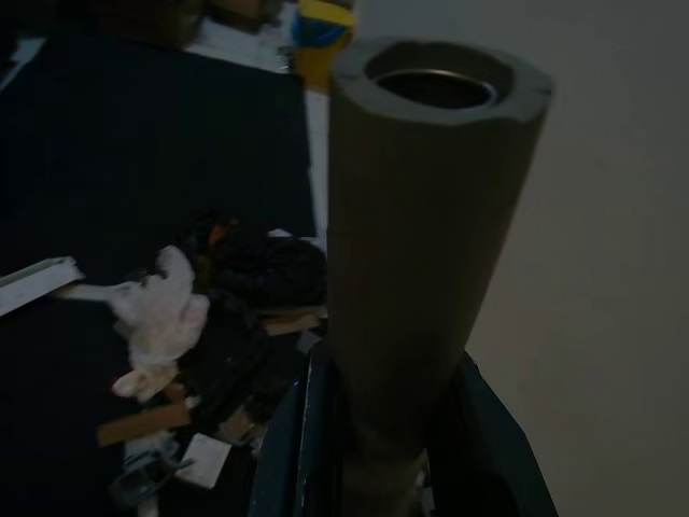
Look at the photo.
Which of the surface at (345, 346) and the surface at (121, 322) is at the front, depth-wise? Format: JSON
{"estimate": "surface at (345, 346)"}
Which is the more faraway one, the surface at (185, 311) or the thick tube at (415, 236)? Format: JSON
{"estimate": "surface at (185, 311)"}
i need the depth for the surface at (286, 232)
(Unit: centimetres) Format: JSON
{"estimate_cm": 101.4}
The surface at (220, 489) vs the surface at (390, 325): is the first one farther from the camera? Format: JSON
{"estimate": true}
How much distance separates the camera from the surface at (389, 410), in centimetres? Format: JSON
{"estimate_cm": 7.6}
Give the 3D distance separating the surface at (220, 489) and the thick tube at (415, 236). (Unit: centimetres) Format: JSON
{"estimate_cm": 65.4}
